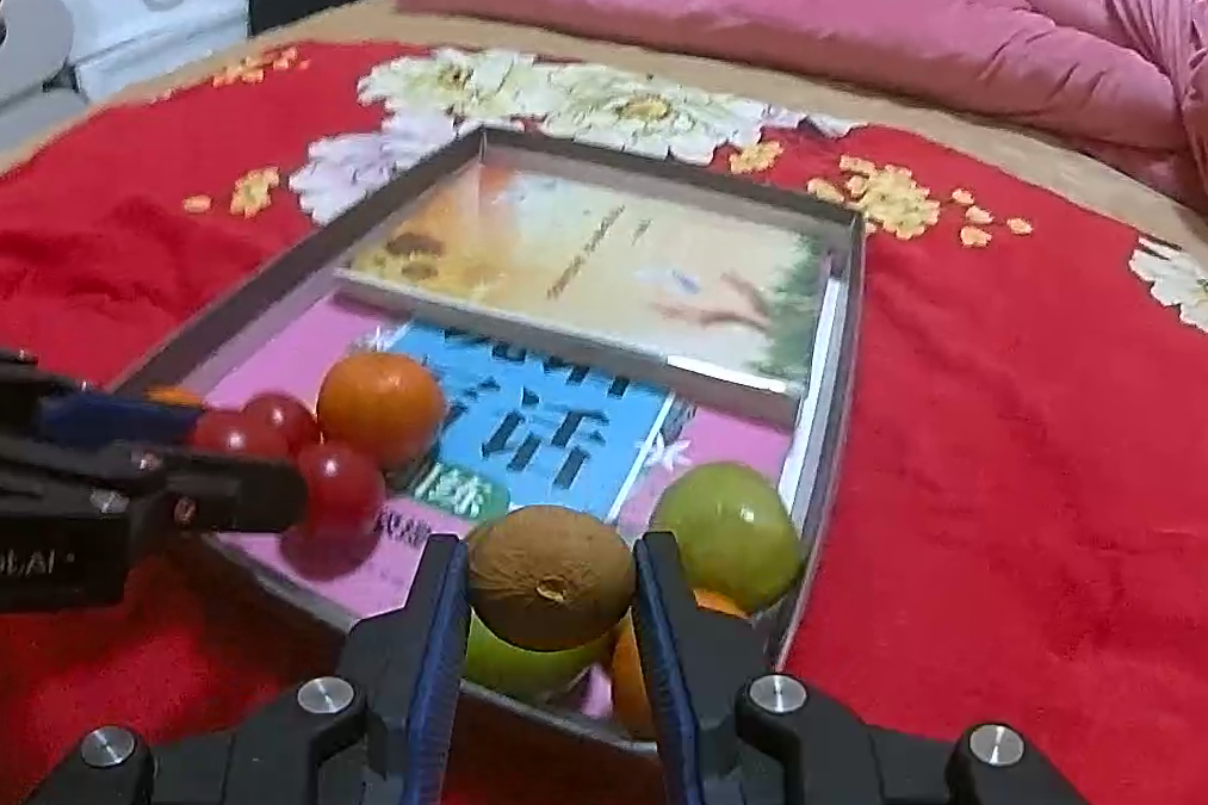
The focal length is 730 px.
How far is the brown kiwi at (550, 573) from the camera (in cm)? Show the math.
Actual size: about 2.4 cm
Opposite edges: (547, 653), (553, 506)
Apparent size = sqrt((553 - 547)^2 + (653 - 506)^2) = 147 px
Depth = focal length * actual size / apparent size = 730 * 2.4 / 147 = 11.9 cm
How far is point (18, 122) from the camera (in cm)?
97.4
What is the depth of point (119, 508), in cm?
10.4
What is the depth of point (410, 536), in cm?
21.7
